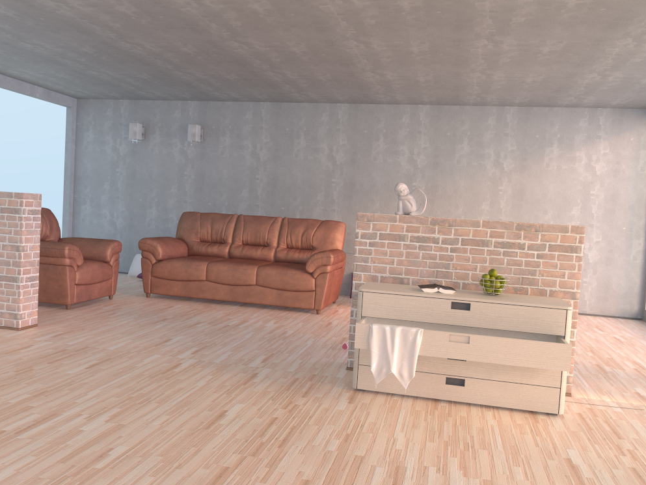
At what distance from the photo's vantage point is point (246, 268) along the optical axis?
6.03 meters

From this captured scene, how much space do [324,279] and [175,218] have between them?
314 cm

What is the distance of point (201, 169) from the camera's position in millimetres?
7966

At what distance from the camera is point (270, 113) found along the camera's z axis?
772cm

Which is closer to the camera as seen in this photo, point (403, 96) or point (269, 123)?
point (403, 96)

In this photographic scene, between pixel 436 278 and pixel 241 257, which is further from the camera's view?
pixel 241 257

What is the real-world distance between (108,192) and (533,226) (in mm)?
6465

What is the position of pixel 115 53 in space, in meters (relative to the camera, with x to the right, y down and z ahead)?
(-2.02, -1.84, 5.61)

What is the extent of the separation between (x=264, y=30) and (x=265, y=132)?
315 centimetres

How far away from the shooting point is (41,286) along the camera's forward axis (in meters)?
5.36

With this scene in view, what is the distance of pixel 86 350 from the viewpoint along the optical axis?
156 inches

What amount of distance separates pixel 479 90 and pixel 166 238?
3.87m

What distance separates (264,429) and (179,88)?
17.8ft

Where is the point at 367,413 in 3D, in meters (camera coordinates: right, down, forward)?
(0.23, 0.90, 3.05)

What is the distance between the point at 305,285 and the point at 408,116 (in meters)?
2.80

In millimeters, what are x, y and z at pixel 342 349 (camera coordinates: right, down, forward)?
(151, 824, 4457)

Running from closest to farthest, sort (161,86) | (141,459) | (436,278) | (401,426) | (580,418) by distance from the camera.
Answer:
(141,459)
(401,426)
(580,418)
(436,278)
(161,86)

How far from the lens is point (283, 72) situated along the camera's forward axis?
6.00 metres

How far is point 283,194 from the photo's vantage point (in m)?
7.72

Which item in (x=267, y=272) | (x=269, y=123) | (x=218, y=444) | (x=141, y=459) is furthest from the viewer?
(x=269, y=123)

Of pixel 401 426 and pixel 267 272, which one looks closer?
pixel 401 426

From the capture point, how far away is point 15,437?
248 centimetres

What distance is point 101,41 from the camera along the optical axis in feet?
17.1
